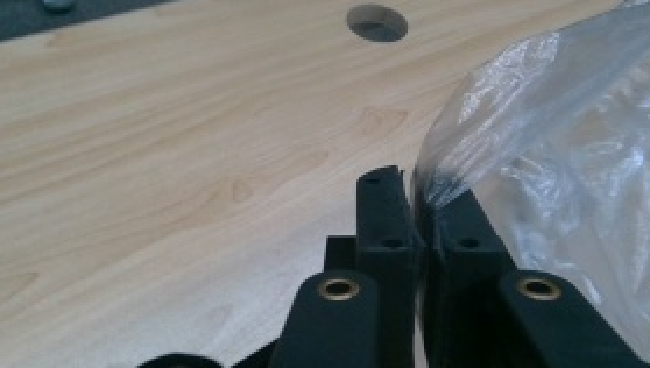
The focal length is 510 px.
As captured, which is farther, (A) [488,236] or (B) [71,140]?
(B) [71,140]

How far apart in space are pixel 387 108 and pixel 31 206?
0.705ft

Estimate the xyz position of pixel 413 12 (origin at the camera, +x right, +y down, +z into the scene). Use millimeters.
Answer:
(73, -141, 411)

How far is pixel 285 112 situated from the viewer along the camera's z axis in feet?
1.073

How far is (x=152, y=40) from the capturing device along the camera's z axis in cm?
35.5

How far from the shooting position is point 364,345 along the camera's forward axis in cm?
6.1

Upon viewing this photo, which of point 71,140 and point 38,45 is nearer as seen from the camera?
point 71,140

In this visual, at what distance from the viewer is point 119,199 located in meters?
0.275

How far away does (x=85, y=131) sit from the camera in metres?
0.300

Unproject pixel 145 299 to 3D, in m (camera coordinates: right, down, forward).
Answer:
(-0.084, 0.054, 0.244)

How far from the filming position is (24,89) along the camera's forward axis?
315 mm

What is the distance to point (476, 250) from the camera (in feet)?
0.253

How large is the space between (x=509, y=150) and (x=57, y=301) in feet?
0.707

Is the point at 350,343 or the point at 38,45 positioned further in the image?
the point at 38,45

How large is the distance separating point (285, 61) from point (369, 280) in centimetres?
30.3

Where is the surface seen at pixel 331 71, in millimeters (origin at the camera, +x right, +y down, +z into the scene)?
(5, -79, 356)

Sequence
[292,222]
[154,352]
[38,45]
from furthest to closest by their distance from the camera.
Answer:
1. [38,45]
2. [292,222]
3. [154,352]

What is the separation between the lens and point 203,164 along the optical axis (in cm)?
29.5

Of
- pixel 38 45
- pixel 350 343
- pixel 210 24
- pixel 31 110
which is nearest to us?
pixel 350 343

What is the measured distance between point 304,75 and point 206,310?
0.582 ft

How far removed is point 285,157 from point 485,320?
0.234 metres

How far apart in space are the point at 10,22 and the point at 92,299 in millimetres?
1350

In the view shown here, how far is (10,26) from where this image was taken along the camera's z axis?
1300 millimetres
